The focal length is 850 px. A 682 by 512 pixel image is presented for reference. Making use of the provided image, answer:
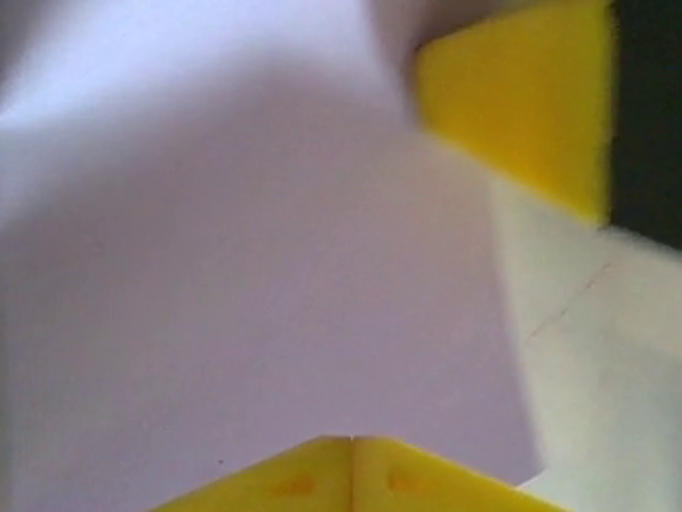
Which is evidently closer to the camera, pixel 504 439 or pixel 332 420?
pixel 332 420

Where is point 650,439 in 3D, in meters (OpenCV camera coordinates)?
(0.095, 0.056, 0.266)

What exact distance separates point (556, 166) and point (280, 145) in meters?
0.041

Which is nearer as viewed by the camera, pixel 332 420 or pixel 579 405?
pixel 332 420

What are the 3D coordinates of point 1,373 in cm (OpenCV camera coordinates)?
(-4.4, 1.5, 11.0)

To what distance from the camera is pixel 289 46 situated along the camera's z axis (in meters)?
0.123

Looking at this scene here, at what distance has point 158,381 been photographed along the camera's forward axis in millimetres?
128

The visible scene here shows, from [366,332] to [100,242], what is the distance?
6.0 cm

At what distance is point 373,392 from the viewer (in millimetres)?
164

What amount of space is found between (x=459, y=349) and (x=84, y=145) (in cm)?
9.8

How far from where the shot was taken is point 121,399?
0.408ft

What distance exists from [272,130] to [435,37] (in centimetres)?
3.7

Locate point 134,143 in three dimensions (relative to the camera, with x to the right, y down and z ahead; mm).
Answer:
(-27, -15, 112)

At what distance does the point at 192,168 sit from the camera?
0.119 m

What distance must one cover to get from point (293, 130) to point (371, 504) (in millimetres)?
68

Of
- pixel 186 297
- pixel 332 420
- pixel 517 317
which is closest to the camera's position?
pixel 186 297

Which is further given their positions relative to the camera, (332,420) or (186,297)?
(332,420)

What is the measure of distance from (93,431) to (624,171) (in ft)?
0.276

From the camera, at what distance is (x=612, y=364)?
9.13 inches

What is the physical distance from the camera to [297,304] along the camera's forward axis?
0.468ft

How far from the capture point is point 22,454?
0.381ft

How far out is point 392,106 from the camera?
0.468ft

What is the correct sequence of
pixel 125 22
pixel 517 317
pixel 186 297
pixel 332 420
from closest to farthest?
1. pixel 125 22
2. pixel 186 297
3. pixel 332 420
4. pixel 517 317
